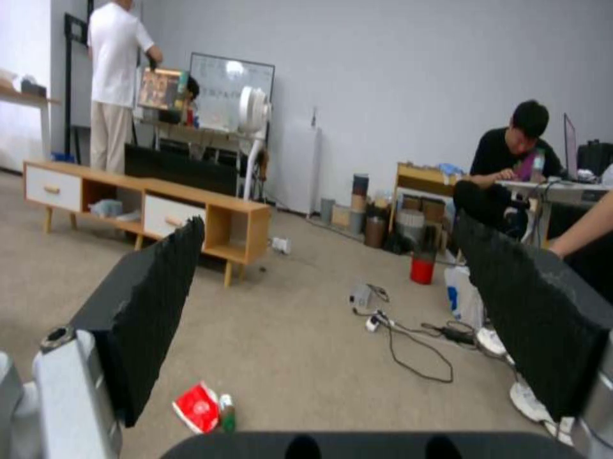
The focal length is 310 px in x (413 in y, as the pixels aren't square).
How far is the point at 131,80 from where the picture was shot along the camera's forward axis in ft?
8.981

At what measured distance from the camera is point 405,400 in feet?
4.022

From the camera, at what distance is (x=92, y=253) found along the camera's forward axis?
6.585 ft

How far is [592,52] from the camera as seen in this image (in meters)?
3.896

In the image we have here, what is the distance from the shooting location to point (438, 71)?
4.335 metres

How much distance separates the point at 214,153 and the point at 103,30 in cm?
140.1

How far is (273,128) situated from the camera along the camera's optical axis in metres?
4.907

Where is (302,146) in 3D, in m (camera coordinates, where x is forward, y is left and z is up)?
(4.618, 0.052, 0.926)

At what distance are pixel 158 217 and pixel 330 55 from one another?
11.603ft

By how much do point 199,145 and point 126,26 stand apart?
1.228 metres

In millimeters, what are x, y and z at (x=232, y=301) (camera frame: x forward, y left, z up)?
(1735, 414, -301)

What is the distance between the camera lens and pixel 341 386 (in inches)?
48.52

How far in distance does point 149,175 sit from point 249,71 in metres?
3.007

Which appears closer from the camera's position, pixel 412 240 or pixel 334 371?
pixel 334 371

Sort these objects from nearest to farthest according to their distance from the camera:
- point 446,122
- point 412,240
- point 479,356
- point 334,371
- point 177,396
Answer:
point 177,396 < point 334,371 < point 479,356 < point 412,240 < point 446,122

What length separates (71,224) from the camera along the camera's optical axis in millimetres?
2403

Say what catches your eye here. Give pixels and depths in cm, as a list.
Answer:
- glossy red packet (199,408): 96.2 cm

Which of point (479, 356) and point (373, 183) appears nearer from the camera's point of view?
point (479, 356)
